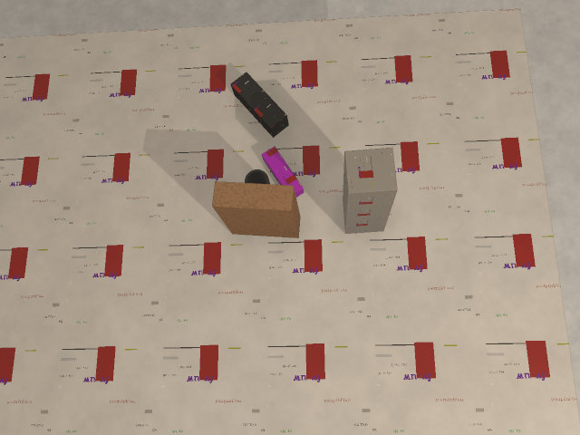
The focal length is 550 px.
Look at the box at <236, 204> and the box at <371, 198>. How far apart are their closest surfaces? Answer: 76 mm
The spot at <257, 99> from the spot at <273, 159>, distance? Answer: 116 mm
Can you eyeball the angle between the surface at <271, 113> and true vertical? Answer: 90 degrees
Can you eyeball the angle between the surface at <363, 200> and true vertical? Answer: 0 degrees
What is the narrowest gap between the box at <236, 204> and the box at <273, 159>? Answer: 28 mm
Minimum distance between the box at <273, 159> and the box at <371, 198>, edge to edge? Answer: 69 mm
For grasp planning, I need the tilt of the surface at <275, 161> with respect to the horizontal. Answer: 1 degree
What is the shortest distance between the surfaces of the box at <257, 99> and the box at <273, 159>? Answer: 29 mm
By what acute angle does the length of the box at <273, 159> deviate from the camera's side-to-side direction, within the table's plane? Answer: 58 degrees
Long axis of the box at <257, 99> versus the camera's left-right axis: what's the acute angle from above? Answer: 50 degrees
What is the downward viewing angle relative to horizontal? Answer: 73 degrees
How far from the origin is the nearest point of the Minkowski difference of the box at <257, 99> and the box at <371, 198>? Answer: 174 mm
